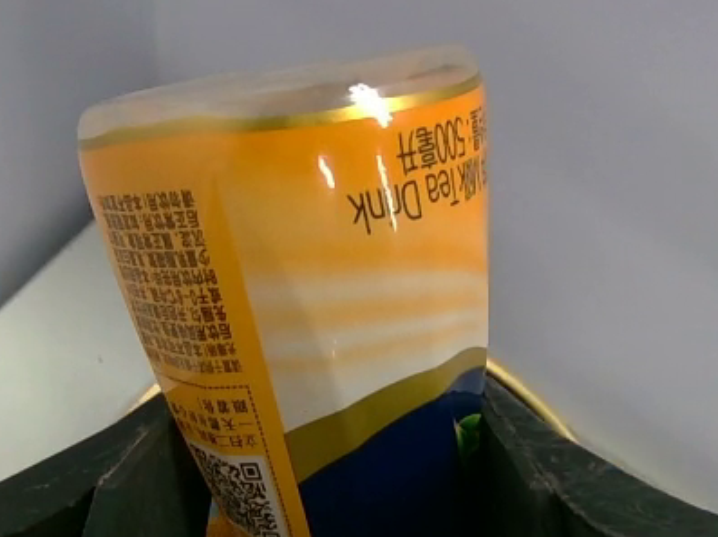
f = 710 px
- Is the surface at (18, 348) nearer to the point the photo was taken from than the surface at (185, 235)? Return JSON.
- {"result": false}
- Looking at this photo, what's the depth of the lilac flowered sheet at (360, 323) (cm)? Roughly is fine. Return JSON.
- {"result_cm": null}
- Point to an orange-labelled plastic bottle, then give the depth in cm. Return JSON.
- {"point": [310, 409], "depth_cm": 10}
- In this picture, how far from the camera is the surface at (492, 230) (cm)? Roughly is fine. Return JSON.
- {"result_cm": 51}
